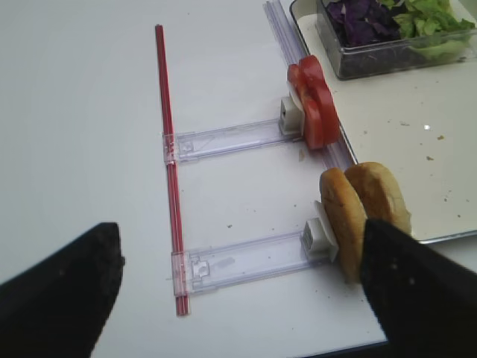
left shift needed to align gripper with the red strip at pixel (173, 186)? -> yep
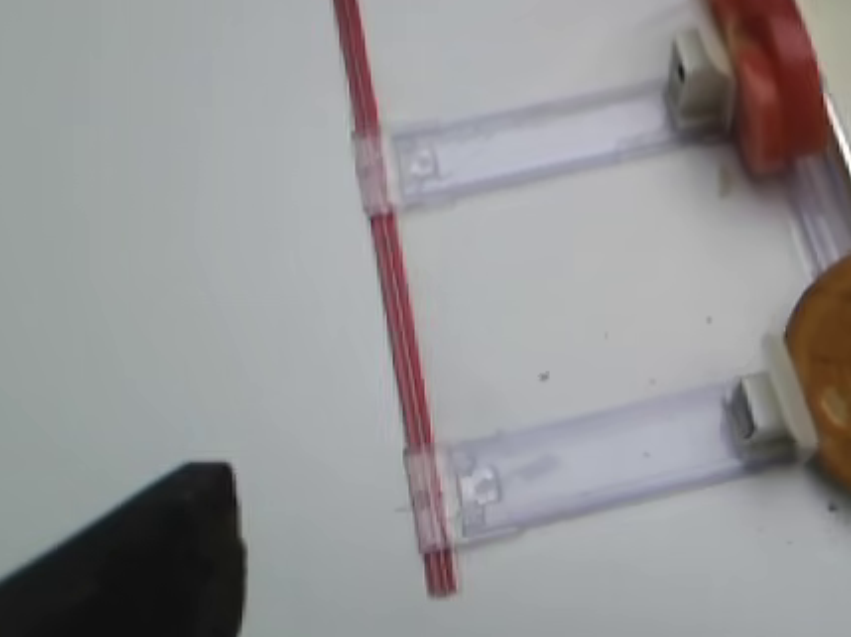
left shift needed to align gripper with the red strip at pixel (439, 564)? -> yep
